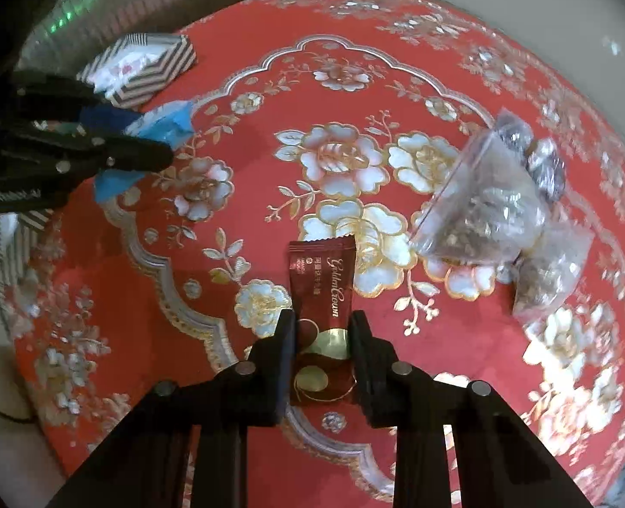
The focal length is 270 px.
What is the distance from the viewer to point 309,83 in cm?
18.4

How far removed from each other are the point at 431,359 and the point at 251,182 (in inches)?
5.65

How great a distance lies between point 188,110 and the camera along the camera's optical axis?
0.121 metres

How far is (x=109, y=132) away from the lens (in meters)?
0.093

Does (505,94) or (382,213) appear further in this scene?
(505,94)

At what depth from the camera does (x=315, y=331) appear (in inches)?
4.66

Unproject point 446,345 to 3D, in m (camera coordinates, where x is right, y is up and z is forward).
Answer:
(0.070, -0.048, 0.121)

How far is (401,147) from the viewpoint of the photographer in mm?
160

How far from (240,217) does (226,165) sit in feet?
0.137

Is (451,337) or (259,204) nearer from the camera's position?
(451,337)

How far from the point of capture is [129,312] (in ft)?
0.445

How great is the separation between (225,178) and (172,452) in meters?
0.151

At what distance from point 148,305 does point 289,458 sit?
117mm

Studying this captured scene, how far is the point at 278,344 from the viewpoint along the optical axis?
93mm

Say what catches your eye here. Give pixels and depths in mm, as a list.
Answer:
- blue packet [168,122]: 115 mm
- dark red sachet [321,293]: 126 mm

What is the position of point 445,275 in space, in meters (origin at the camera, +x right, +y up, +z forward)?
(0.073, -0.012, 0.132)

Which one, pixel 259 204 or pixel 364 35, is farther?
pixel 364 35

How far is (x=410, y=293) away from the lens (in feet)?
0.428
